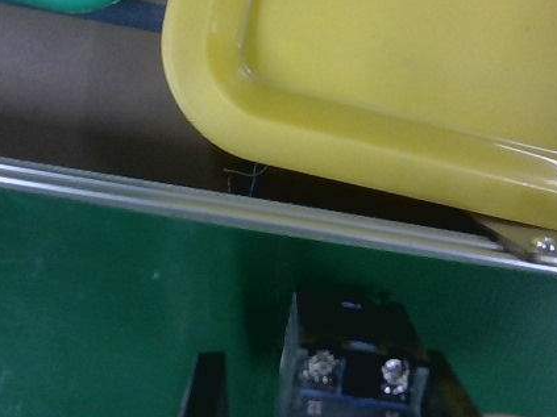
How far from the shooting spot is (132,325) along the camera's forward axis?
16.5 cm

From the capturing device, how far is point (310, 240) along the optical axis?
0.16m

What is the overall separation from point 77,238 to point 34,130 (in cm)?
8.1

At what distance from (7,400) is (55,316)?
28mm

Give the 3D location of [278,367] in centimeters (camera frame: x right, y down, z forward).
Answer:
(0.0, 4.3, 17.1)

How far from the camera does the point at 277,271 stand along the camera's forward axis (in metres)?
0.16

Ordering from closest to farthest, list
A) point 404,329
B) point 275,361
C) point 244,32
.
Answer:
point 404,329, point 275,361, point 244,32

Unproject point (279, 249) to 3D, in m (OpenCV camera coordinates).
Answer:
(0.000, 0.011, 0.162)

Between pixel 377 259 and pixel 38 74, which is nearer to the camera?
pixel 377 259

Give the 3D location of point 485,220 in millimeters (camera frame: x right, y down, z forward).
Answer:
(69, 4, 206)

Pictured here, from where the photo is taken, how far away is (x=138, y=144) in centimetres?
22.4

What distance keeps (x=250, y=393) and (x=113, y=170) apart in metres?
0.10

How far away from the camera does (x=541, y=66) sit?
0.22 metres

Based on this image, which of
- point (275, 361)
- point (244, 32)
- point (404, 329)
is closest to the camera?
point (404, 329)

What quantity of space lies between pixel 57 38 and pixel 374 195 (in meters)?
0.13

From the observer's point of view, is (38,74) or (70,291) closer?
(70,291)

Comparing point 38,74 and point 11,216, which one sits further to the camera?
point 38,74

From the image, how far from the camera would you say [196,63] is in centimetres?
18.8

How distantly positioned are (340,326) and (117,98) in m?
0.12

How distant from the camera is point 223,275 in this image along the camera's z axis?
0.16 m

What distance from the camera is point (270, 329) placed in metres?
0.17

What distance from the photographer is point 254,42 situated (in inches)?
8.40

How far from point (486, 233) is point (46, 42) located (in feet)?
0.54
